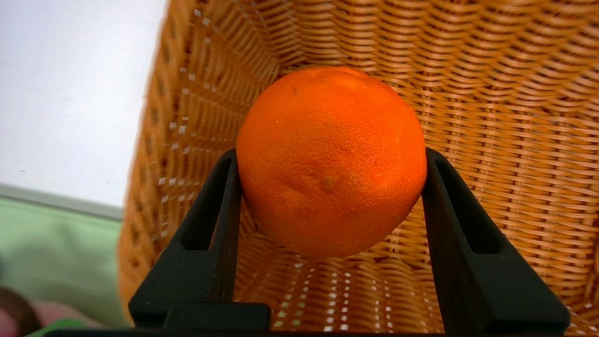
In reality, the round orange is 6.3cm wide.
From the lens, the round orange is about 9.1cm away.
